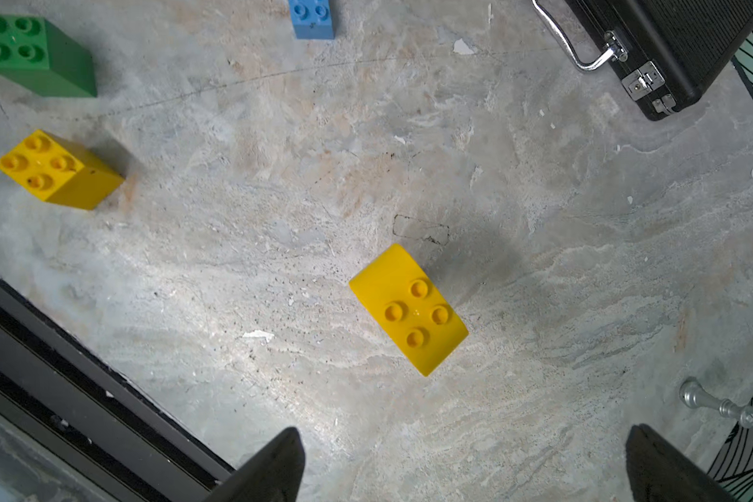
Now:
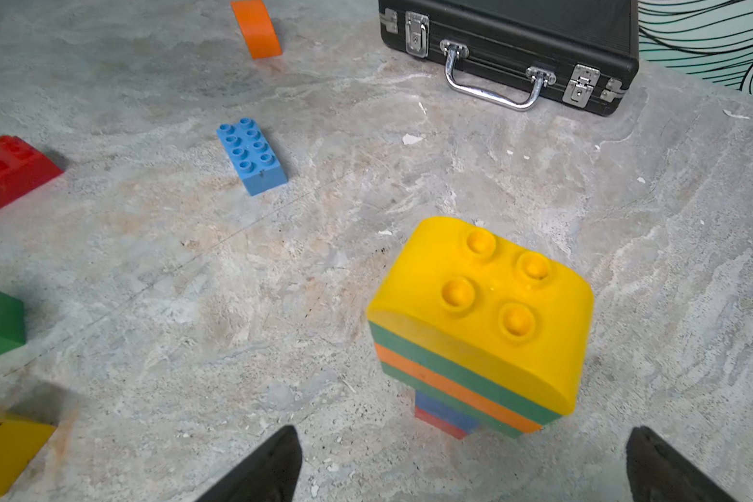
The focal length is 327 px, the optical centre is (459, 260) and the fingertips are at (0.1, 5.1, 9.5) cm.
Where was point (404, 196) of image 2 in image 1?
[429, 110]
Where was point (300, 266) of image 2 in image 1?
[322, 136]
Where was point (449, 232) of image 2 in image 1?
[408, 271]
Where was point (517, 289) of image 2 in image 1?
[425, 320]
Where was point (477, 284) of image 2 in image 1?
[407, 310]
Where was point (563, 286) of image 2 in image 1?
[450, 327]
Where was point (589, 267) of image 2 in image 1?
[539, 250]
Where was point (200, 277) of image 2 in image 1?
[239, 104]
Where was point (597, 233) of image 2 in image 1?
[563, 227]
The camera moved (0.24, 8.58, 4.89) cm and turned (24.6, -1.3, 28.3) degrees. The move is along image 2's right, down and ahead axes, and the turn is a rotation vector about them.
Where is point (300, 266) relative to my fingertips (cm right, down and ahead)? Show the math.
In image 1: (322, 136)
Lens distortion: small, but non-square pixels can throw off triangulation
Depth ≈ 24.8 cm
Right of the camera = (x − centre x) × depth / focal length = (300 − 459) × 24.8 / 327 = -12.1 cm
Down from the camera = (y − centre y) × depth / focal length = (266 − 260) × 24.8 / 327 = 0.5 cm
From the fingertips = (right, down, depth) − fingertips = (-12.1, 0.5, 24.8) − (0.1, 5.1, 9.5) = (-12.2, -4.6, 15.3) cm
Would the fingertips close on that exact spot? no
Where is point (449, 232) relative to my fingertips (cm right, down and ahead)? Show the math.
In image 1: (408, 271)
Lens distortion: small
With the camera's turn undone = (408, 271) rotated by (-24.6, 1.3, -28.3) degrees = (459, 442)
Parallax in y = 442 − 232 = 210 px
Pixels from centre = 442 − 260 = 182 px
Depth = (focal length × move down − pixels from centre × move ahead) / parallax = (327 × 8.58 − 182 × 4.89) / 210 = (2805.66 − 889.98) / 210 = 1915.68 / 210 = 9.1 cm
Right of the camera = (x − centre x) × depth / focal length = (449 − 459) × 9.1 / 327 = -0.3 cm
Down from the camera = (y − centre y) × depth / focal length = (232 − 260) × 9.1 / 327 = -0.8 cm
From the fingertips = (right, down, depth) − fingertips = (-0.3, -0.8, 9.1) − (0.1, 5.1, 9.5) = (-0.4, -5.9, -0.4) cm
Would the fingertips close on that exact spot? no
